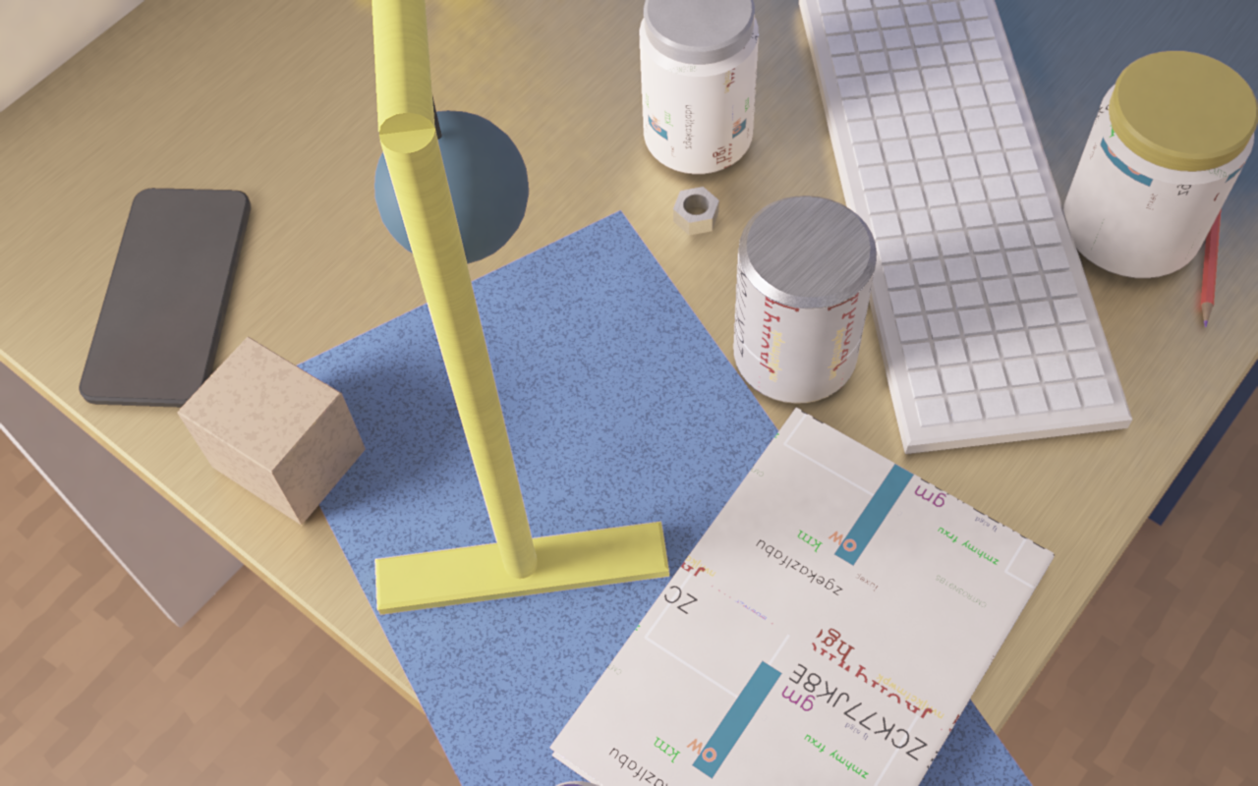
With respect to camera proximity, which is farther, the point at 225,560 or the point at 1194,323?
the point at 225,560

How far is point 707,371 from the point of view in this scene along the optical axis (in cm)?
85.2

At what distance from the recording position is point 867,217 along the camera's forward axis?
0.888m

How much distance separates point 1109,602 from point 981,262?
31.02 inches

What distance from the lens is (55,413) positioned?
3.917 feet

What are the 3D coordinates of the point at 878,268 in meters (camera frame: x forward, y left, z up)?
(0.869, -0.152, 0.076)

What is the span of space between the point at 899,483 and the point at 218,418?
376 mm

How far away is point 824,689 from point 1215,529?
3.246 feet

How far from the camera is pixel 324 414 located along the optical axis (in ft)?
2.532

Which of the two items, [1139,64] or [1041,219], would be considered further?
[1041,219]

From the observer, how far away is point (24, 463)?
5.451 feet

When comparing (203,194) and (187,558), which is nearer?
(203,194)

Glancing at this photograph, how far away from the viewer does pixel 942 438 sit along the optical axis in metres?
0.810

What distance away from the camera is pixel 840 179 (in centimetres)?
91.9

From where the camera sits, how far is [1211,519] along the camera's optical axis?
1570mm

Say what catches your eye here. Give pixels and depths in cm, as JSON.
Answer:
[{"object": "phone", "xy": [166, 298], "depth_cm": 88.5}]

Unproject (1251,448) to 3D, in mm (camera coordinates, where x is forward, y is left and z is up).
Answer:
(1611, -705, -63)

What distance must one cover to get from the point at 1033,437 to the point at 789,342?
159 millimetres
